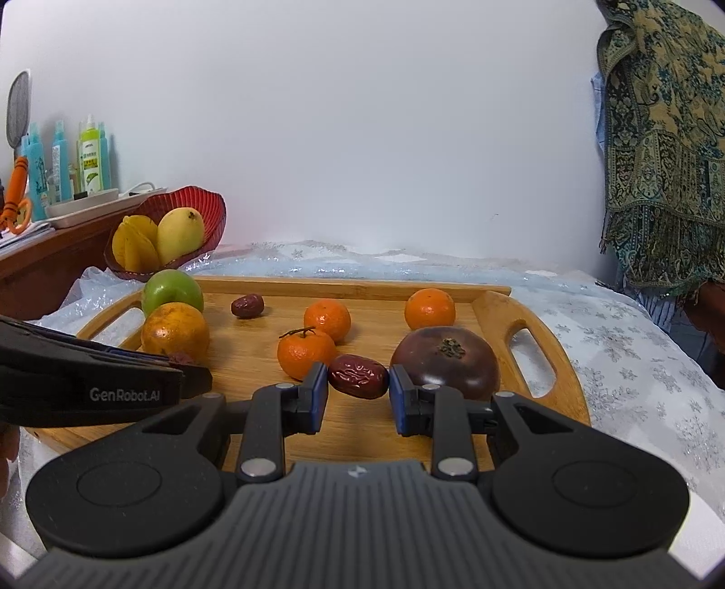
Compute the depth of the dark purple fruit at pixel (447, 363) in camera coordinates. 17 centimetres
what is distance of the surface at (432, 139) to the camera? 56 centimetres
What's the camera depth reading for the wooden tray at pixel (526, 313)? 24 centimetres
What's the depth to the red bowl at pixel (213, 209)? 51 centimetres
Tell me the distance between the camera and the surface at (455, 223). 61 centimetres
